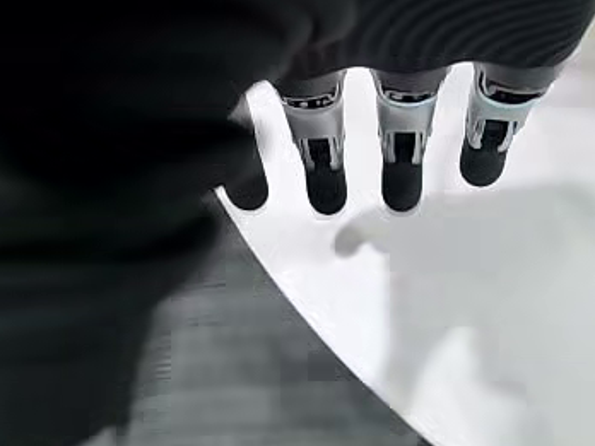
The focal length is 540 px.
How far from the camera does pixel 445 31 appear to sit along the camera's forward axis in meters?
0.080

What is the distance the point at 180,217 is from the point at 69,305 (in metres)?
0.015

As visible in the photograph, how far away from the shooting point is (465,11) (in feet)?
0.248

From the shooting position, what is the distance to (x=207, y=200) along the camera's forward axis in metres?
0.070

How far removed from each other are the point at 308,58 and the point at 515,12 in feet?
0.104

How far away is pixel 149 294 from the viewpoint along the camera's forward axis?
0.068 m

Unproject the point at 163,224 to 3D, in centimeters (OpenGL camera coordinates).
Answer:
(-1.5, 0.0, -6.3)

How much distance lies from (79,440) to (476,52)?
8.0 centimetres

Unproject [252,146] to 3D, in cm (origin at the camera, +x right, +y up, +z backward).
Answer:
(-0.6, 1.0, -7.0)

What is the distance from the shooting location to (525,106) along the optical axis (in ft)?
0.400

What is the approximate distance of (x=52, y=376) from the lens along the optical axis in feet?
0.214

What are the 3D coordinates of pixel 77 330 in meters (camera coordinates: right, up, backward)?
(-0.024, -0.012, -0.064)

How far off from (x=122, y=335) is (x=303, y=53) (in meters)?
0.046

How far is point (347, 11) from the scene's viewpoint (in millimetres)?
70

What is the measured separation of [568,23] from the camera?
0.080 metres

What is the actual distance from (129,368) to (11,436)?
14 mm

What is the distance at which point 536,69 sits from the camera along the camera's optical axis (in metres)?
0.092
